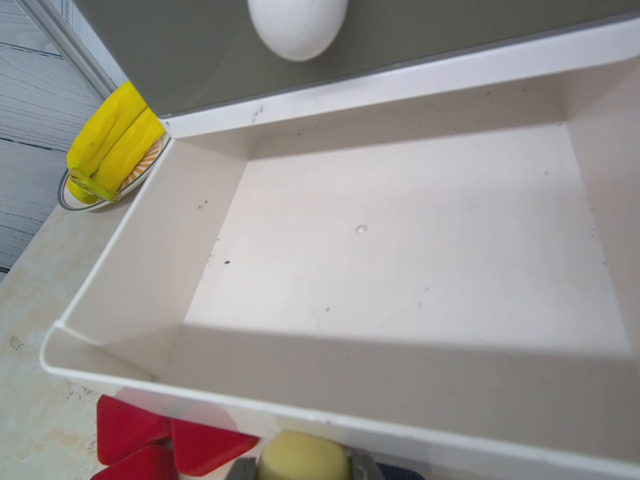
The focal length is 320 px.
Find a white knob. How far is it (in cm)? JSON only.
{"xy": [296, 5], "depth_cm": 8.3}
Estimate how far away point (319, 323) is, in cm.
13.3
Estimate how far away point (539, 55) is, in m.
0.095
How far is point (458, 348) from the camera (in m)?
0.110
